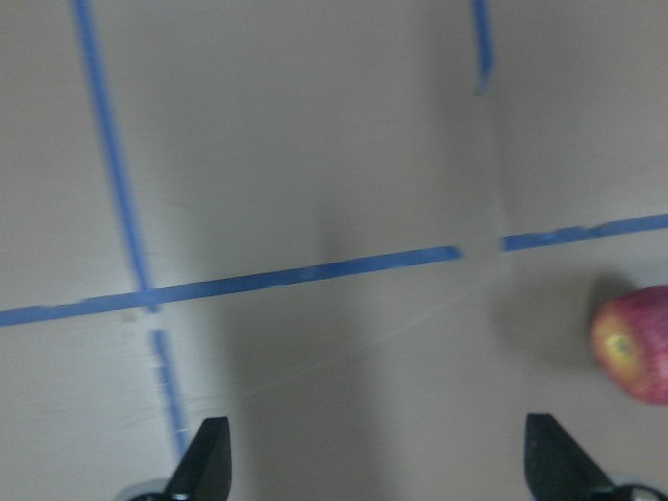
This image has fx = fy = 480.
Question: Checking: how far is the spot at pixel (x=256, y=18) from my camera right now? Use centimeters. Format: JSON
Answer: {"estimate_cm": 30}

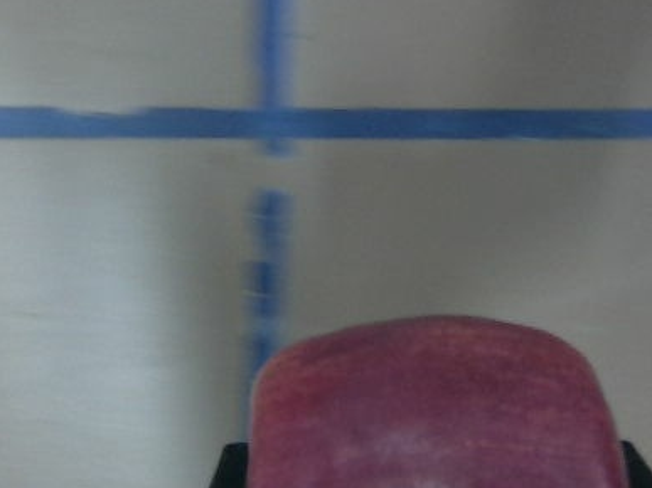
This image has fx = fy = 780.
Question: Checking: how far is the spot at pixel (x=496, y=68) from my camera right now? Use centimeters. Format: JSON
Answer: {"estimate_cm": 26}

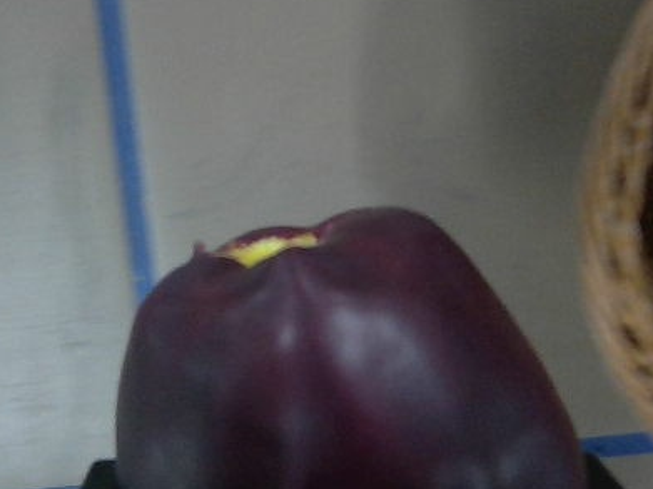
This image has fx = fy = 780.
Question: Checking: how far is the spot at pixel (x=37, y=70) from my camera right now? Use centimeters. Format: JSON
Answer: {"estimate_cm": 29}

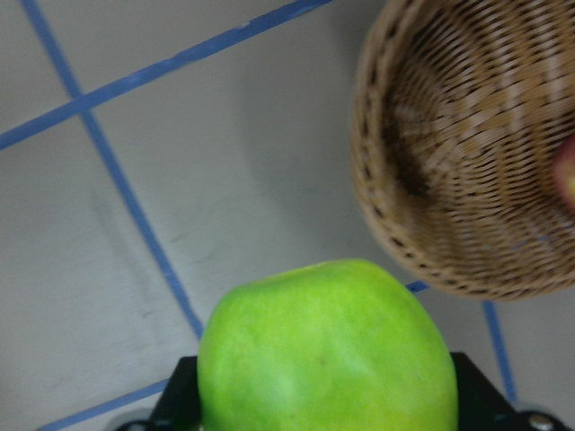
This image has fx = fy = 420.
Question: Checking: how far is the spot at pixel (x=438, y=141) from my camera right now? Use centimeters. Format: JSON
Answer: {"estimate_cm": 30}

